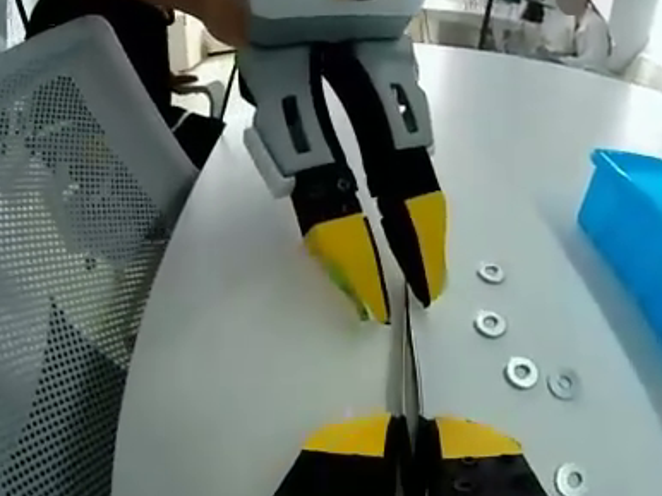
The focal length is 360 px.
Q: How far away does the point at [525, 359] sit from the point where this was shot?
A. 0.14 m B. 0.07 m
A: A
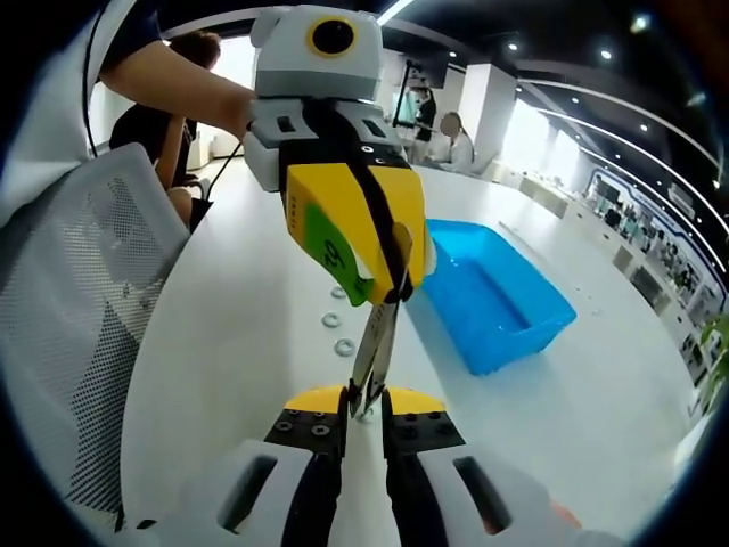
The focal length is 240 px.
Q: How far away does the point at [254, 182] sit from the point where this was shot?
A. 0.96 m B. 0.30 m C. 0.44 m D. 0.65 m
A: C
